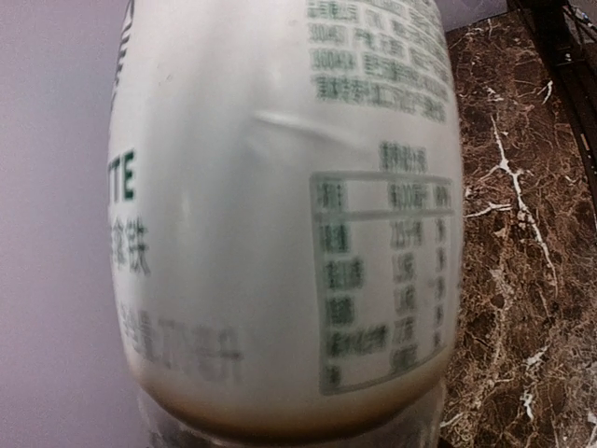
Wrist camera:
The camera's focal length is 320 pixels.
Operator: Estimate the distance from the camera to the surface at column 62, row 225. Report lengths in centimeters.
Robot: 50 cm, roughly.
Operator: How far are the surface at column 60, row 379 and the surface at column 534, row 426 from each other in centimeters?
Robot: Around 72 cm, point to point.
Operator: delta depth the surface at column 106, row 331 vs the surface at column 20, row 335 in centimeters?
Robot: About 13 cm further away.
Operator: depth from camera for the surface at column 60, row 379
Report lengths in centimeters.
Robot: The depth is 45 cm.
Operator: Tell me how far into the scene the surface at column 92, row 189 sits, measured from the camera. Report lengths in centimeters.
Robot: Its depth is about 55 cm.
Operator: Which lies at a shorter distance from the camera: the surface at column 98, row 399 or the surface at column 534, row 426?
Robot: The surface at column 534, row 426, by the look of it.
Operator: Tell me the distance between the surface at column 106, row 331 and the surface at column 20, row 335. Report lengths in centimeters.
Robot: About 18 cm, straight-line.
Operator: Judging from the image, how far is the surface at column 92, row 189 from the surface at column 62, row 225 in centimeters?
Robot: It's about 10 cm.
